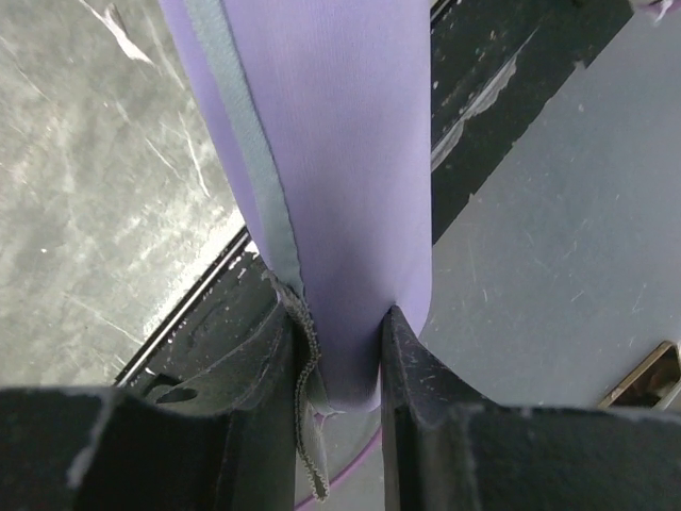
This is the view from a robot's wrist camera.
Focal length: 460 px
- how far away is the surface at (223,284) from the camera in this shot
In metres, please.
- 0.320 metres
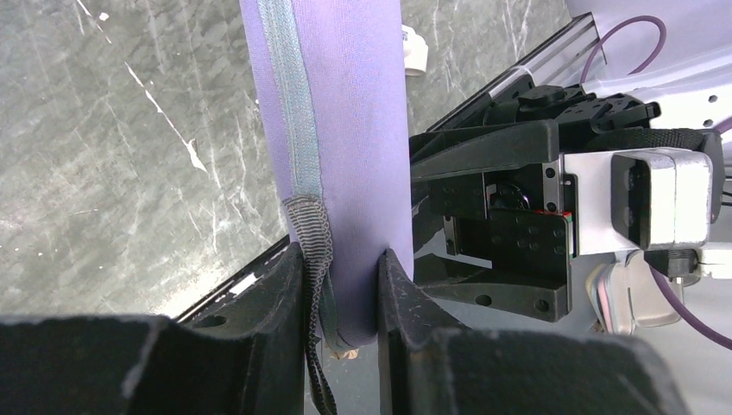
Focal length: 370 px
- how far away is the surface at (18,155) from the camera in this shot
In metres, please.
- 0.299 metres
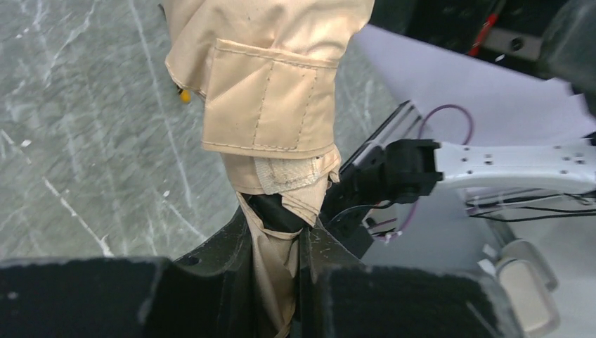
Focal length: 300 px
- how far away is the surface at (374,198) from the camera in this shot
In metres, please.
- 0.496 metres
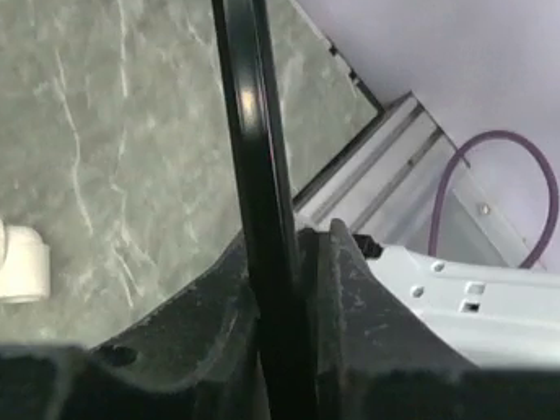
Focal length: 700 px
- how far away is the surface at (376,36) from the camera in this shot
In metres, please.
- 0.638 metres
